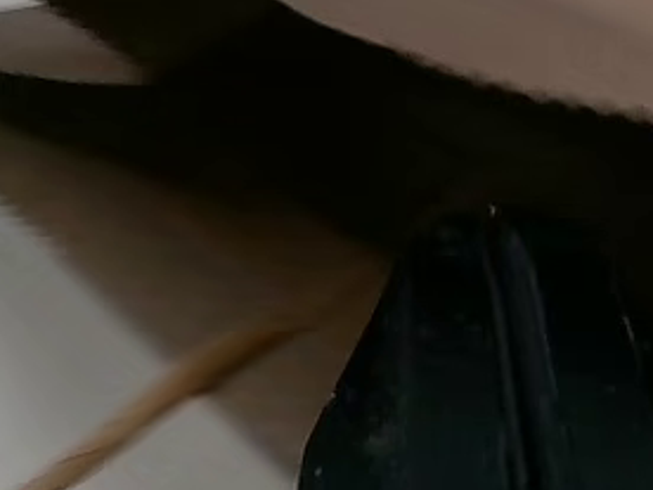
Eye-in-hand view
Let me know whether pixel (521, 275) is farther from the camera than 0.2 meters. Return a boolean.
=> False
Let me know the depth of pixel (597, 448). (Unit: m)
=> 0.063
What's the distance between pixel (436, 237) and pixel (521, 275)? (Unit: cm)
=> 1.2
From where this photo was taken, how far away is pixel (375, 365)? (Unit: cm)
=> 7.3
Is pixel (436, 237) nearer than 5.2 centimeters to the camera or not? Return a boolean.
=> False
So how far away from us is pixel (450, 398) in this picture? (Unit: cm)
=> 6.7
